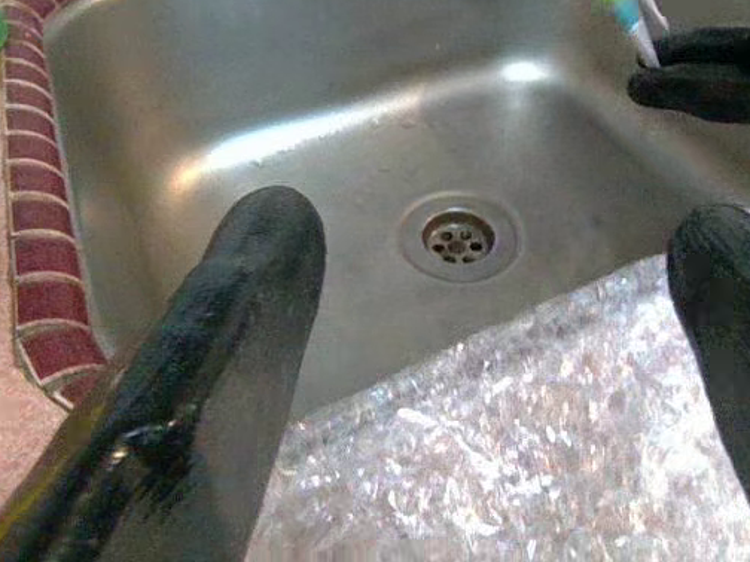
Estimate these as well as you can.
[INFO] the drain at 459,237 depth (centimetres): 43
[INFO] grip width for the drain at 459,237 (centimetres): 8
